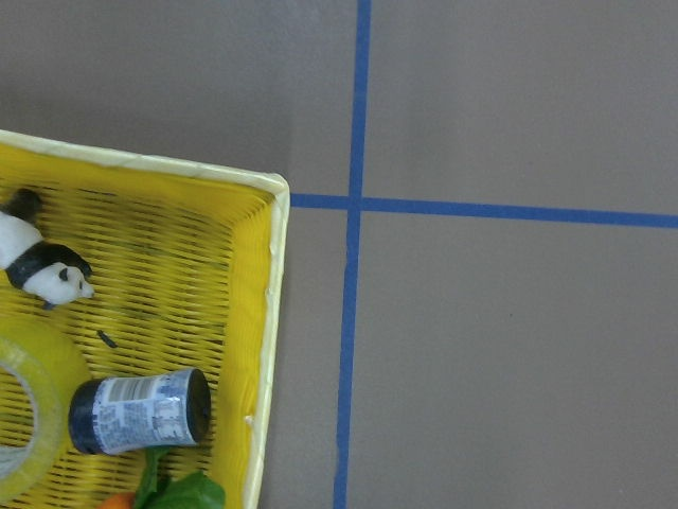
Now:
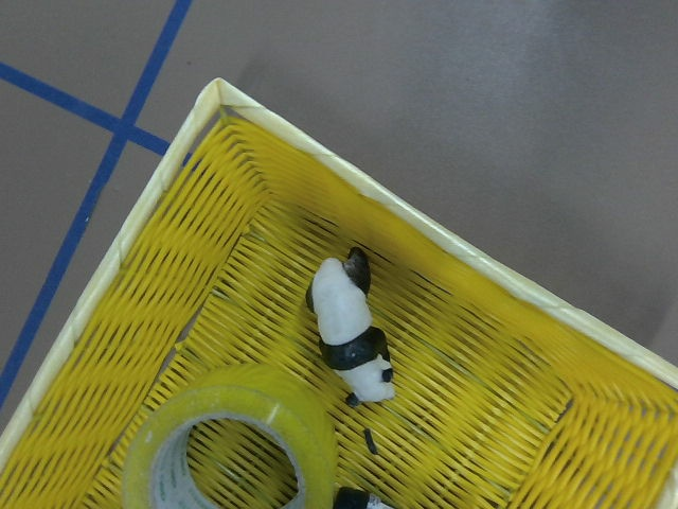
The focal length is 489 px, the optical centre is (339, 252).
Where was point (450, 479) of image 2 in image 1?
[179, 339]
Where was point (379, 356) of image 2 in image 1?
[58, 264]
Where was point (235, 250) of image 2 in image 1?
out of view
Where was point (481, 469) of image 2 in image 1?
[197, 320]
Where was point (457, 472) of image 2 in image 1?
[181, 331]
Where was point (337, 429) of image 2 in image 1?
[77, 342]
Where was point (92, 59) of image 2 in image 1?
out of view
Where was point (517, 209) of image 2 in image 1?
[145, 108]
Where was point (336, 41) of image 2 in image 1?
out of view
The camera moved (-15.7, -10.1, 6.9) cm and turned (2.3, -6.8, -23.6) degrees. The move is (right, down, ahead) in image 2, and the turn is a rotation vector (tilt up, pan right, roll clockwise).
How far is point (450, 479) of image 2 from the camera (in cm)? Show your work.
In image 1: (179, 339)
Lens distortion: small
With the camera's turn undone = (179, 339) rotated by (-2.3, 6.8, 23.6) degrees = (215, 298)
Shift in x = 215 − 450 = -235 px
Pixels from centre = 215 − 339 = -124 px
Depth = (focal length × move right − pixels from centre × move ahead) ÷ shift = (489 × (-15.7) − (-124) × 6.9) ÷ (-235) = (-7677.3 − (-855.6)) ÷ (-235) = -6821.7 ÷ (-235) = 29.0 cm
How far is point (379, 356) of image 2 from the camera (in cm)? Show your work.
In image 1: (58, 264)
Lens distortion: small
With the camera's turn undone = (58, 264) rotated by (-2.3, 6.8, 23.6) degrees = (143, 186)
Shift in x = 143 − 379 = -236 px
Pixels from centre = 143 − 339 = -196 px
Depth = (focal length × move right − pixels from centre × move ahead) ÷ shift = (489 × (-15.7) − (-196) × 6.9) ÷ (-236) = (-7677.3 − (-1352.4)) ÷ (-236) = -6324.9 ÷ (-236) = 26.8 cm
